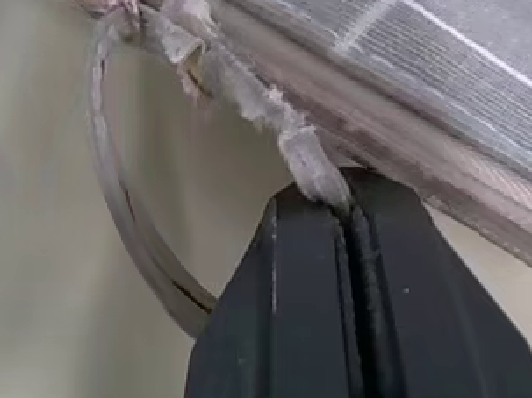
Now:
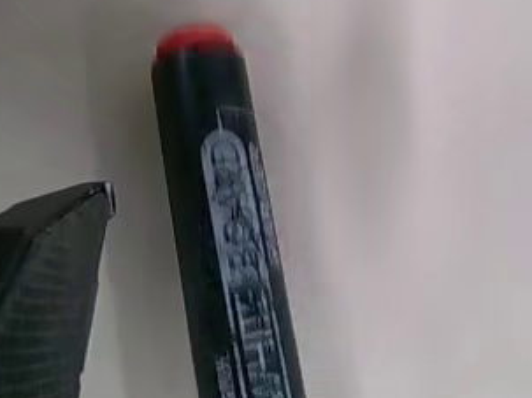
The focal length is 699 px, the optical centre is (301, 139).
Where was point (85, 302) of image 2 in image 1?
on the gripper
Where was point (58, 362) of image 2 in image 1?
on the gripper
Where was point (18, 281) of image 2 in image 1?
on the gripper
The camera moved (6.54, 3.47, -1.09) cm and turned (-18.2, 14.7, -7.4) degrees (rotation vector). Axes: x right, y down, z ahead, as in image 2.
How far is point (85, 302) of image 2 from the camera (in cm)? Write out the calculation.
Same point in image 1: it moves with the camera, so can't triangulate
Estimated depth ≈ 9.0 cm
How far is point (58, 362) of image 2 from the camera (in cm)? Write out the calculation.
Same point in image 1: it moves with the camera, so can't triangulate
Estimated depth ≈ 7.8 cm
